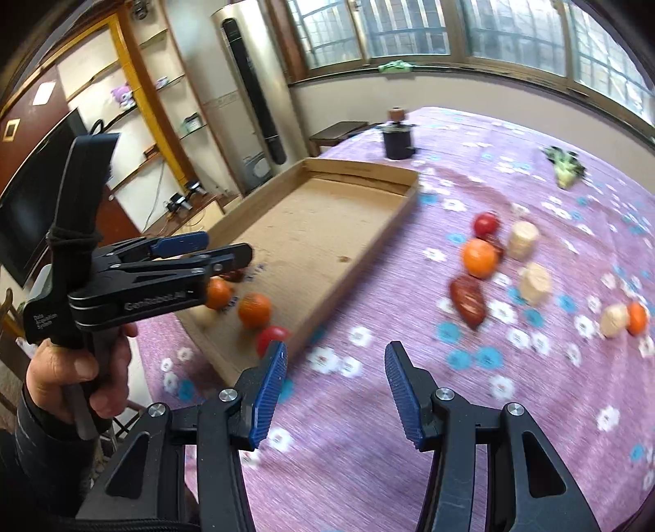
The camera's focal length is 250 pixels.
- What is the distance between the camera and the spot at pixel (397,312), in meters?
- 0.212m.
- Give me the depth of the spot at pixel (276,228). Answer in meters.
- The spot at pixel (276,228) sits about 0.325m away.
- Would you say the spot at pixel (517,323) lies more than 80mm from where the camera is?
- Yep.
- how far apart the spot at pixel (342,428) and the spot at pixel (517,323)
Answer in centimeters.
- I'd say 16.6cm.
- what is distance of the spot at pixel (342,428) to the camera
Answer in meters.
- It's roughly 0.159m from the lens.
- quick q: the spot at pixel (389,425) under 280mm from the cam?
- Yep.
